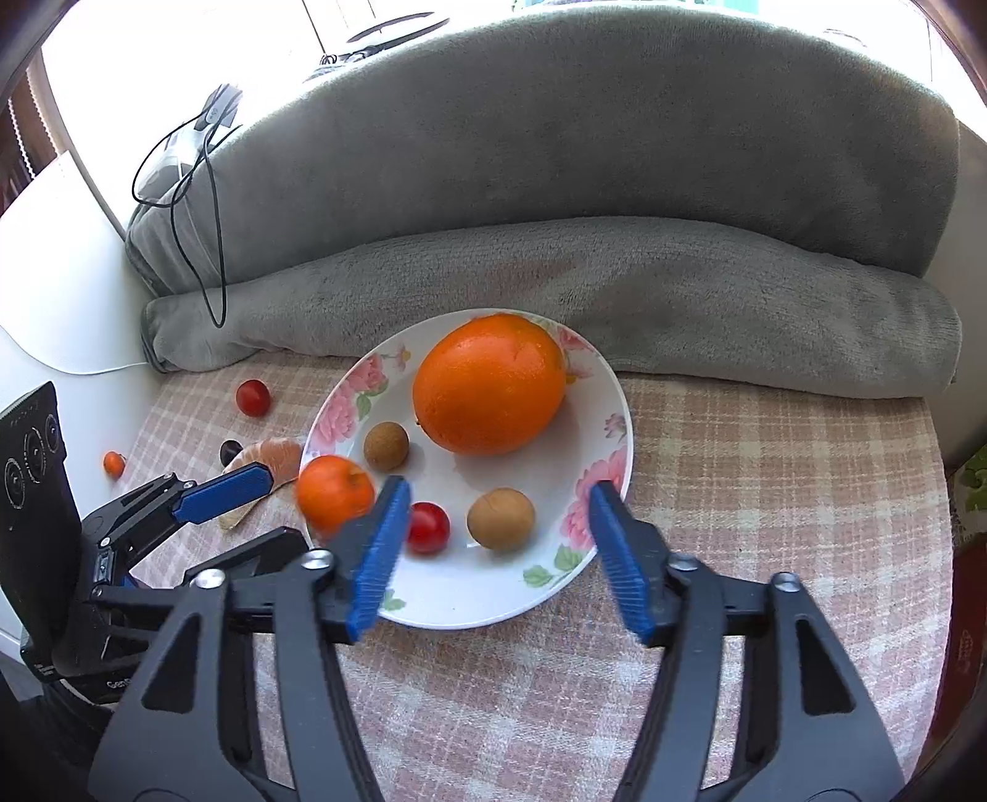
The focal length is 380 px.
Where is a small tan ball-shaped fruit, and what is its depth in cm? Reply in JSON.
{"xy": [501, 516], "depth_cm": 15.2}
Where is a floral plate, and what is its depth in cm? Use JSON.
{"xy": [467, 586], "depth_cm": 15.0}
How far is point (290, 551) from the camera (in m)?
0.12
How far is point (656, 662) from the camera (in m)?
0.12
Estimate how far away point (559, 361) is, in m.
0.17
